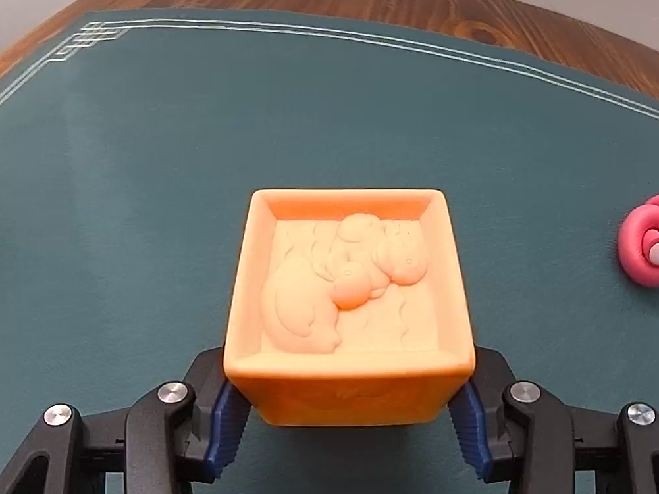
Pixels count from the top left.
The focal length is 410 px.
- Width of the orange soft-plastic embossed cube please. I need it in centimeters.
- ~5.4 cm.
- Say the depth of the orange soft-plastic embossed cube. I need it in centimeters.
- ~9.1 cm.
